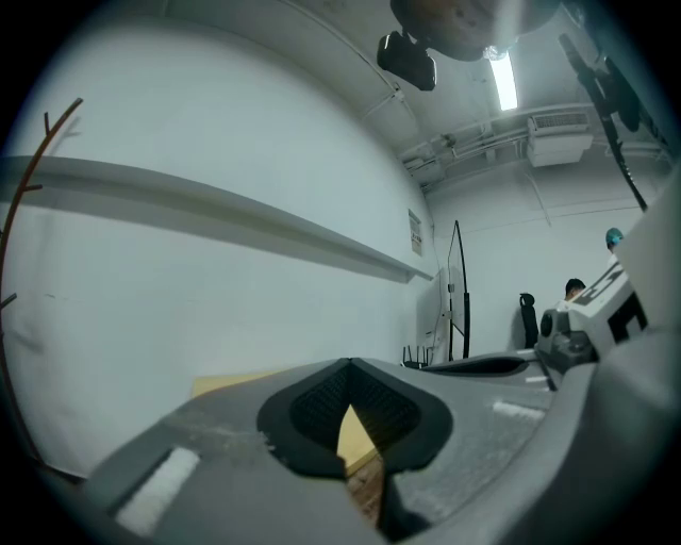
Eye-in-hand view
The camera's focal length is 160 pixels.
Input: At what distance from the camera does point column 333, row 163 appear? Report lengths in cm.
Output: 93.7
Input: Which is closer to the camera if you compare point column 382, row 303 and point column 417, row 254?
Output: point column 382, row 303
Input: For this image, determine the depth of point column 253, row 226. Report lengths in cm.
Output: 71.1
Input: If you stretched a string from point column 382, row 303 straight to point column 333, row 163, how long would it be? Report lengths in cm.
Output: 116.0
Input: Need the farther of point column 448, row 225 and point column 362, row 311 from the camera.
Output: point column 448, row 225
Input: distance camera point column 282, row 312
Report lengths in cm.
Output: 76.1
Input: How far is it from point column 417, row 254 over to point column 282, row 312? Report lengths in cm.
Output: 156.5
